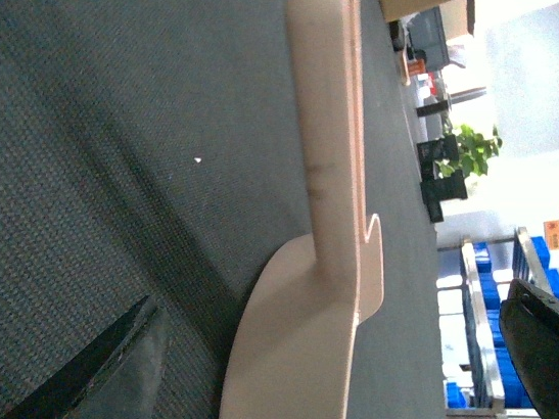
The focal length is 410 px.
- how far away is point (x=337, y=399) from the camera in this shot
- The depth is 14.9 cm.
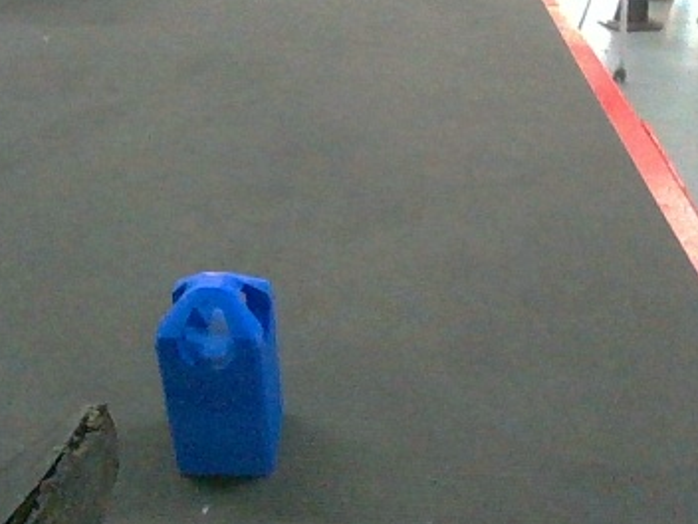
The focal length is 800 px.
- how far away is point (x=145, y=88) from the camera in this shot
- The depth is 85.0 cm.
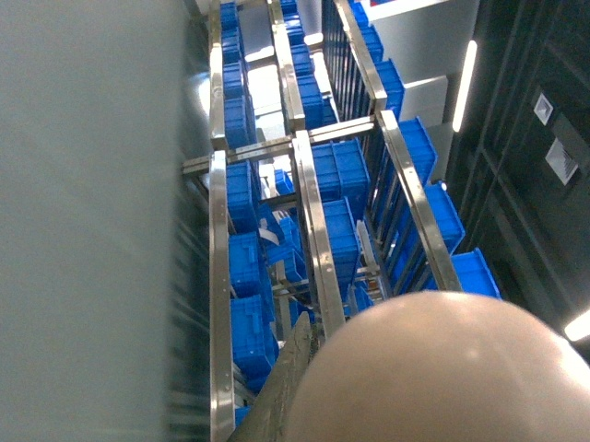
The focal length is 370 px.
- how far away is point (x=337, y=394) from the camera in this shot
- The depth is 6.9 cm.
